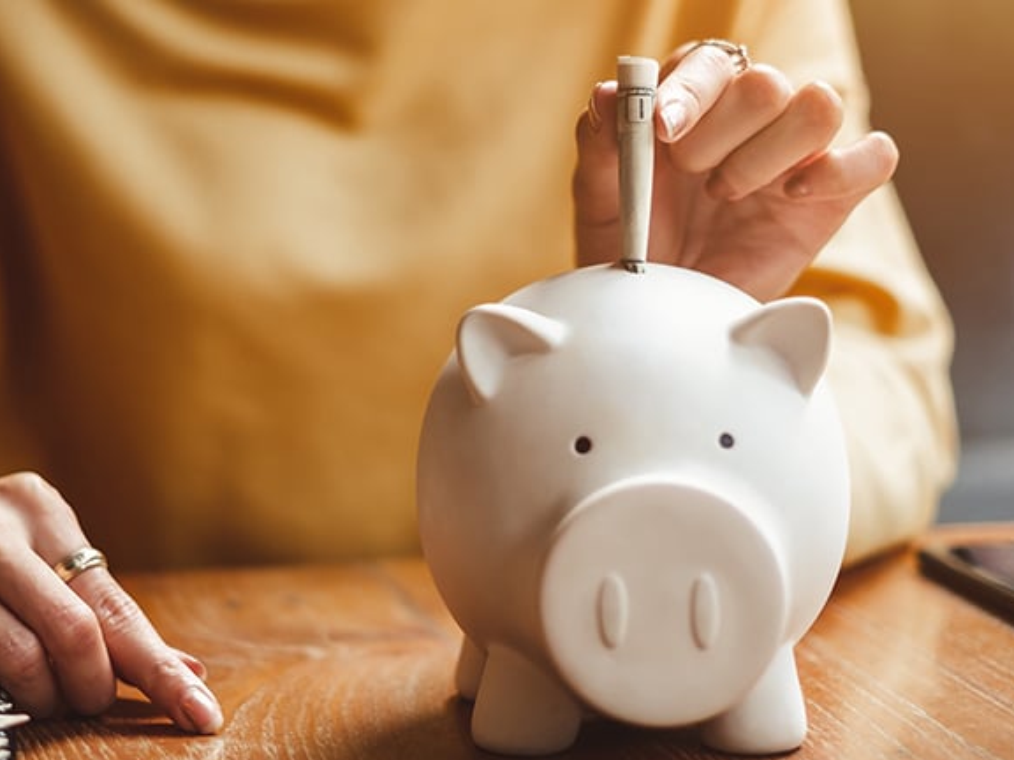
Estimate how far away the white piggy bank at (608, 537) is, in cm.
59.8
